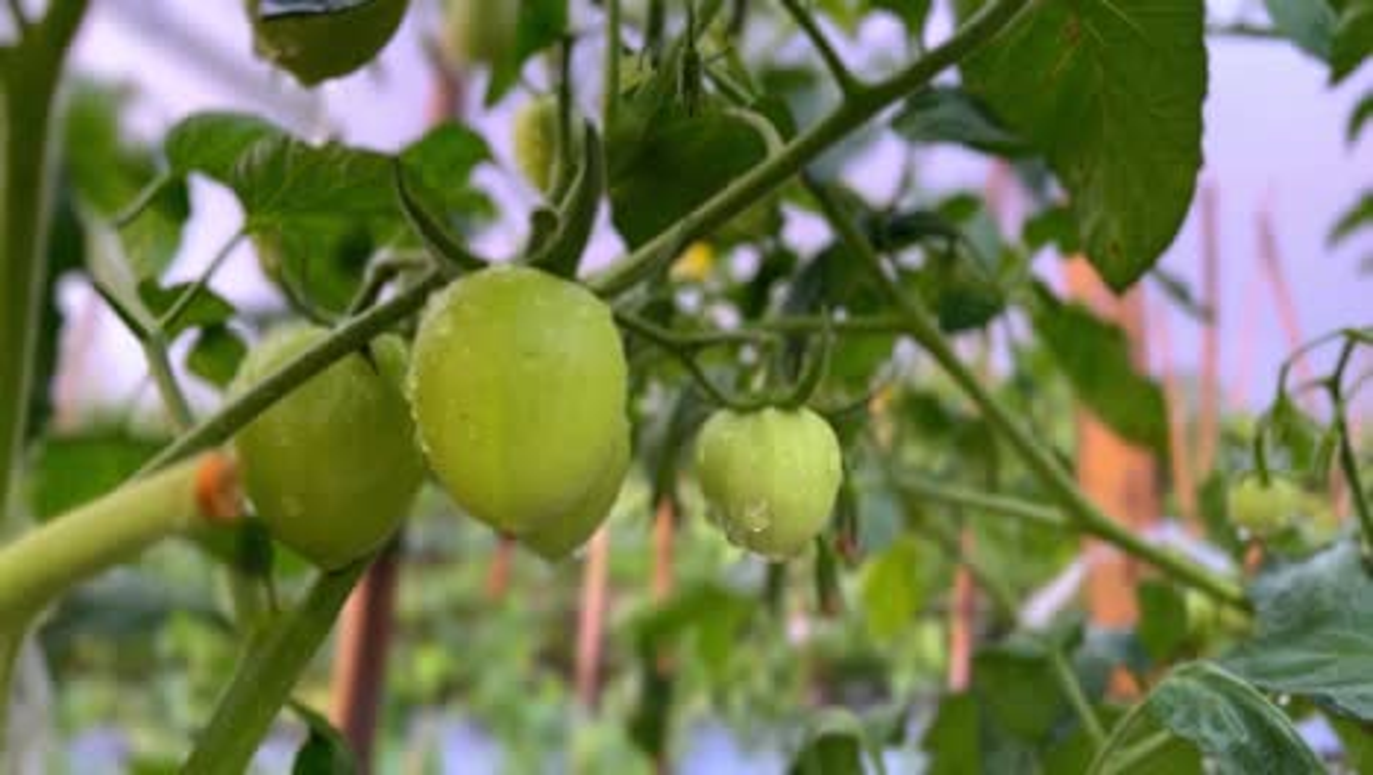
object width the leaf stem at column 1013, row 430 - 0.5 cm
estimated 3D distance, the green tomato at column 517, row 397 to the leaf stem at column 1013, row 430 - 22.2 cm
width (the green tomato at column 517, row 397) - 3.9 cm
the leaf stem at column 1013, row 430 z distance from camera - 62.7 cm
